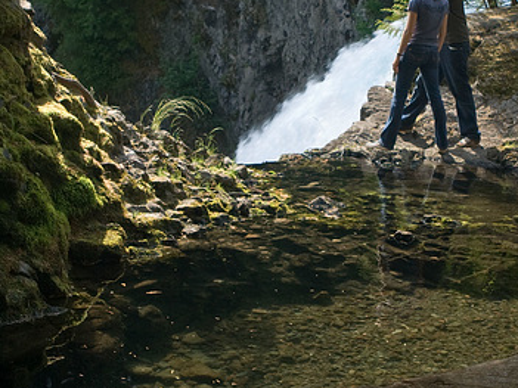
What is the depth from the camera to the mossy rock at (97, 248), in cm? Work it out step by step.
Edges: (69, 247), (125, 247)
Real span parallel to the image plane ≈ 36.8 cm
Span in the image = 125 − 69 = 56 px
Focal length ≈ 860 px
Depth = focal length × real span / span in the image = 860 × 36.8 / 56 = 565.1 cm
